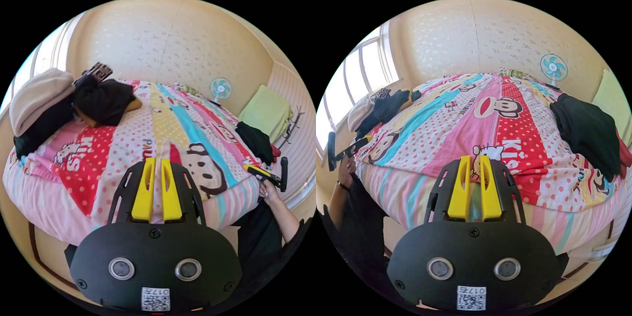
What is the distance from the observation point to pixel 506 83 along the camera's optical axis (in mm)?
557

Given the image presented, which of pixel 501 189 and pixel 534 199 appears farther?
pixel 534 199

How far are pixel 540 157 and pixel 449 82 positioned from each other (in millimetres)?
952

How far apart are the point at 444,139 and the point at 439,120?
110mm

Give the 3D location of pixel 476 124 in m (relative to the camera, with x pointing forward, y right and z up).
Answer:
(0.231, 0.005, 0.096)

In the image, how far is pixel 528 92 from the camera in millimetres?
392

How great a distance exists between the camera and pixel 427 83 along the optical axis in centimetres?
94.9

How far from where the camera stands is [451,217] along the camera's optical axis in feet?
0.191

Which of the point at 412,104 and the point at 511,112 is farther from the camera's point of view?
the point at 412,104

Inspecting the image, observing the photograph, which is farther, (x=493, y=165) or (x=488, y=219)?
(x=493, y=165)

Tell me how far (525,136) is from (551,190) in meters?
0.126

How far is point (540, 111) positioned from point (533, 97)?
166 mm

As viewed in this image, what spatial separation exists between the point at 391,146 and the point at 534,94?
0.722 meters

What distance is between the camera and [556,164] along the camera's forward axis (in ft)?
0.388

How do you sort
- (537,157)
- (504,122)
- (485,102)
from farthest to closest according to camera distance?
(485,102), (504,122), (537,157)

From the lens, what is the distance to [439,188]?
0.248ft

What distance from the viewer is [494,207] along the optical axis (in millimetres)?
63

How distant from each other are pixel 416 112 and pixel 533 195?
481 mm

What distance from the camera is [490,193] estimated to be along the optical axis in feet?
0.241

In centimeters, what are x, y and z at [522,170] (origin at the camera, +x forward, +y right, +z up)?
(12.5, 7.0, -1.4)

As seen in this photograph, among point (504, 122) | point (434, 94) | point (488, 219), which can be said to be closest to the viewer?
point (488, 219)

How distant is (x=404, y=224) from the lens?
98 mm

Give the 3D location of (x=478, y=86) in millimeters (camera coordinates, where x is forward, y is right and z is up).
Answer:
(486, 26, 486)
